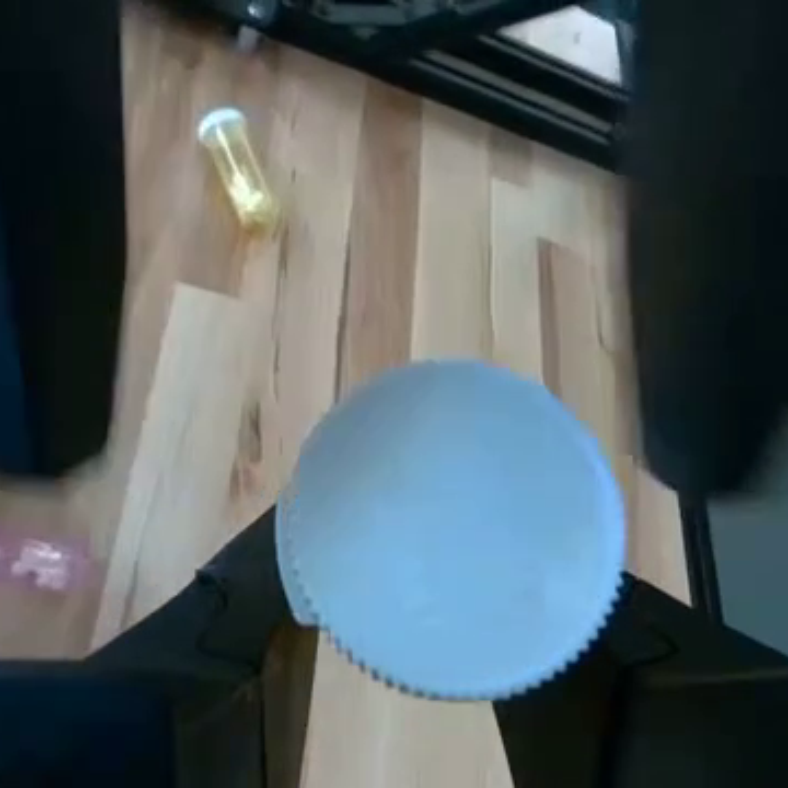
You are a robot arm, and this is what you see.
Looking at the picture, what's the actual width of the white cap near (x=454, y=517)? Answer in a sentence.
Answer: The white cap near (x=454, y=517) has a width of 0.028 m.
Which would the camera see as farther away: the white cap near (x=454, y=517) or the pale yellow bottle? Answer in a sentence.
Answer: In terms of distance to the camera, between the white cap near (x=454, y=517) and the pale yellow bottle the larger belongs to the pale yellow bottle.
